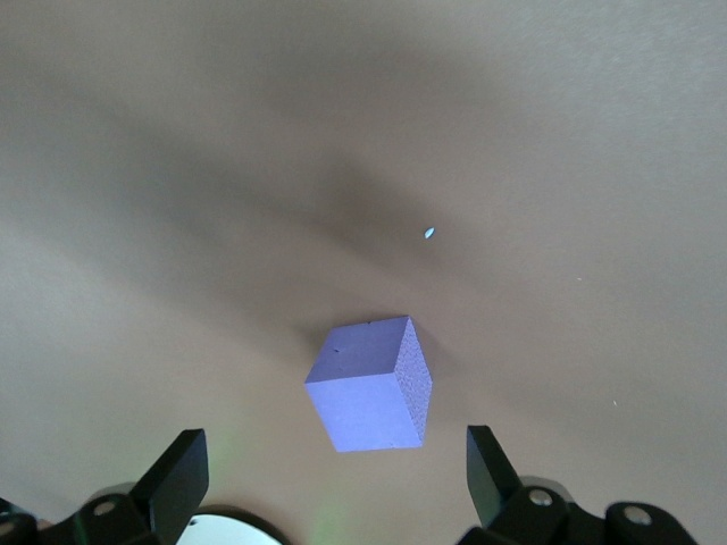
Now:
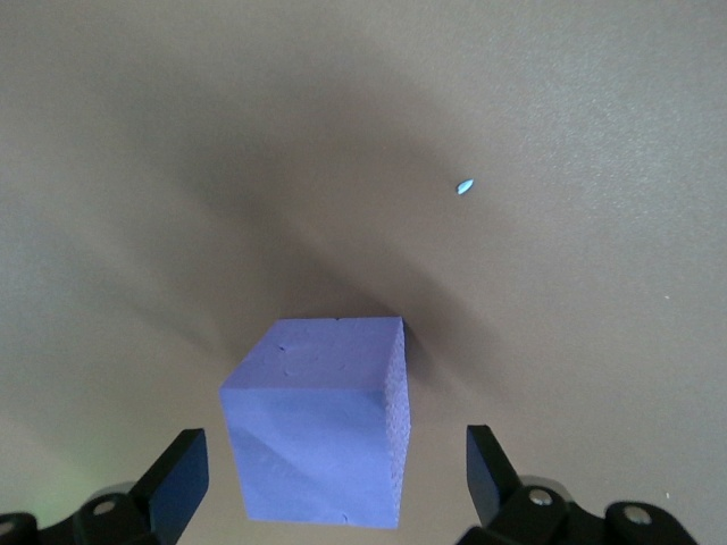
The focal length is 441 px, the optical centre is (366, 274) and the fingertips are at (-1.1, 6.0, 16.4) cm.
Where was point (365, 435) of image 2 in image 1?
[390, 398]
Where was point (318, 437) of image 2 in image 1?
[365, 402]
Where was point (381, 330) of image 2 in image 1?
[395, 329]
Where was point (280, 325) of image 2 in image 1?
[333, 333]
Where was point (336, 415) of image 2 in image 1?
[372, 389]
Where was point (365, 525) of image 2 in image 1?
[403, 446]
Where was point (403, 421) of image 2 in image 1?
[422, 381]
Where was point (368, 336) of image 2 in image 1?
[387, 334]
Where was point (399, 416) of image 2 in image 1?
[416, 380]
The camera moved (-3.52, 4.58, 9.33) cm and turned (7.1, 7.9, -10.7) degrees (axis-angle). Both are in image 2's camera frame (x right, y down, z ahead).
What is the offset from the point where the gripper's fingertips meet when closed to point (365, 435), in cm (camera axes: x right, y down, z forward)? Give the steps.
Same point in image 1: (390, 398)
Lens distortion: small
Without the rotation = (390, 398) rotated by (-7.1, -7.9, 10.7) degrees = (299, 457)
Parallax in x = 299 − 365 = -66 px
Pixels from centre = 299 − 366 = -67 px
Depth = (focal length × move right − pixels from centre × move ahead) ÷ parallax = (441 × (-3.52) − (-67) × 9.33) ÷ (-66) = (-1552.32 − (-625.11)) ÷ (-66) = -927.21 ÷ (-66) = 14.0 cm
Right of the camera = (x − centre x) × depth ÷ focal length = (365 − 366) × 14.0 ÷ 441 = 0.0 cm
Down from the camera = (y − centre y) × depth ÷ focal length = (435 − 274) × 14.0 ÷ 441 = 5.1 cm
From the fingertips = (right, down, depth) − fingertips = (0.0, 5.1, 14.0) − (-1.1, 6.0, 16.4) = (1.1, -0.9, -2.4) cm
If I closed now, would that point be between the fingertips? maybe
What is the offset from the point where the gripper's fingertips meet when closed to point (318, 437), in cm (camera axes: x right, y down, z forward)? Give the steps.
Same point in image 1: (365, 402)
Lens distortion: small
Without the rotation = (365, 402) rotated by (-7.1, -7.9, 10.7) degrees = (272, 457)
Parallax in x = 272 − 318 = -46 px
Pixels from centre = 272 − 366 = -94 px
Depth = (focal length × move right − pixels from centre × move ahead) ÷ parallax = (441 × (-3.52) − (-94) × 9.33) ÷ (-46) = (-1552.32 − (-877.02)) ÷ (-46) = -675.3 ÷ (-46) = 14.7 cm
Right of the camera = (x − centre x) × depth ÷ focal length = (318 − 366) × 14.7 ÷ 441 = -1.6 cm
Down from the camera = (y − centre y) × depth ÷ focal length = (437 − 274) × 14.7 ÷ 441 = 5.4 cm
From the fingertips = (right, down, depth) − fingertips = (-1.6, 5.4, 14.7) − (-1.1, 6.0, 16.4) = (-0.5, -0.6, -1.7) cm
If I closed now, would that point be between the fingertips? yes
